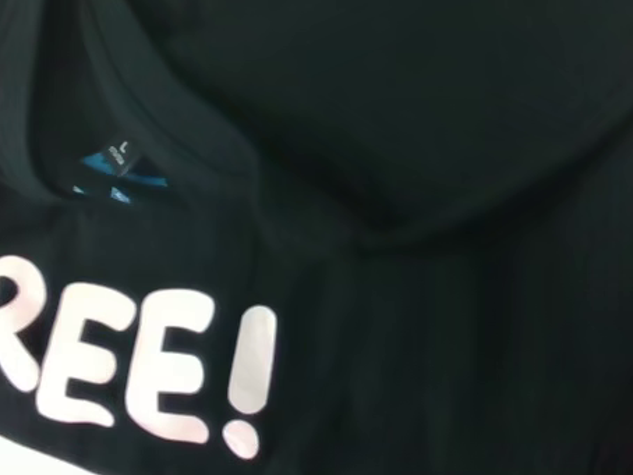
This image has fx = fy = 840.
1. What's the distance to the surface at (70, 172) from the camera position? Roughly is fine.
35cm
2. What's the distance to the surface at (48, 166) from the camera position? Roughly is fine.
36cm
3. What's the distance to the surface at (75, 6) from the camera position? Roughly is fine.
36cm
